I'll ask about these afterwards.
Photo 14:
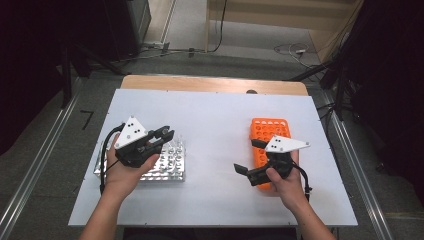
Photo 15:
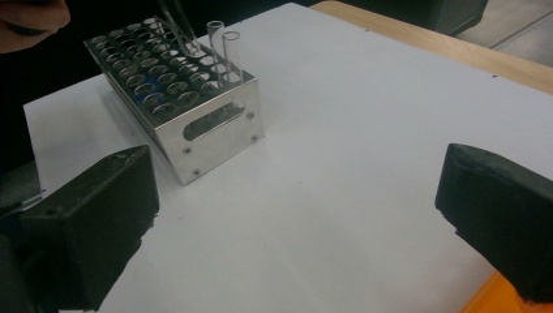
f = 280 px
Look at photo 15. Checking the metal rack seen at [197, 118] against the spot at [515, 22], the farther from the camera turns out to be the spot at [515, 22].
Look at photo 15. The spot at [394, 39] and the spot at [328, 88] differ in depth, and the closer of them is the spot at [328, 88].
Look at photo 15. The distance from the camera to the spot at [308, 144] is 299 mm.
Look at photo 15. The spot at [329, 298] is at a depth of 195 mm.
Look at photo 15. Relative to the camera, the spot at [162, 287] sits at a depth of 211 mm.
